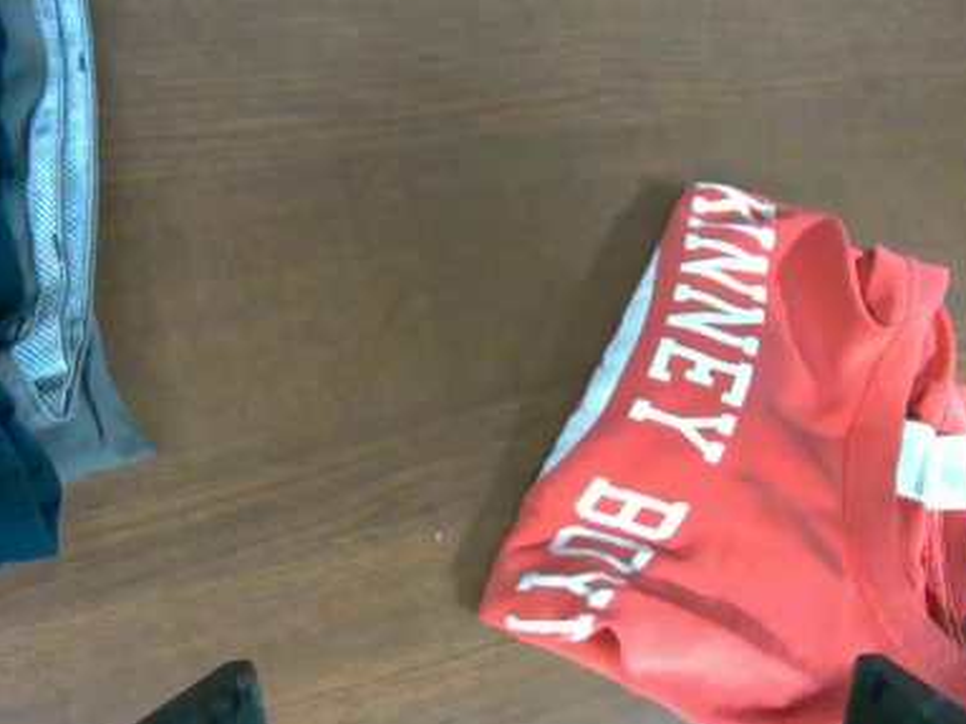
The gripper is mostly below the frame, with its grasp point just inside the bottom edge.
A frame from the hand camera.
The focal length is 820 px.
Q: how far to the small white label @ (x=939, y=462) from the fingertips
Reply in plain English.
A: Distance from the claw tips to the small white label @ (x=939, y=462) is estimated at 32.5 centimetres.
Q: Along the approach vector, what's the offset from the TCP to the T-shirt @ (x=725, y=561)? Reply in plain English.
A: To be level with the T-shirt @ (x=725, y=561), the gripper must still advance 20.6 centimetres.
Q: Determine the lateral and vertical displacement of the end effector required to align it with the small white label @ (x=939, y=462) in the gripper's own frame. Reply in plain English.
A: The sideways and vertical offset from the gripper's axis to the small white label @ (x=939, y=462) is 17.2 centimetres to the right and 11.2 centimetres down.
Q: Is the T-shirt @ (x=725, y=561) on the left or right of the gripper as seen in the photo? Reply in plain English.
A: To reach the T-shirt @ (x=725, y=561), the hand has to go right.
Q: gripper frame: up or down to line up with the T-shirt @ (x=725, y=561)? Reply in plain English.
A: To aim directly at the T-shirt @ (x=725, y=561), the end effector must shift, in its own frame, down.
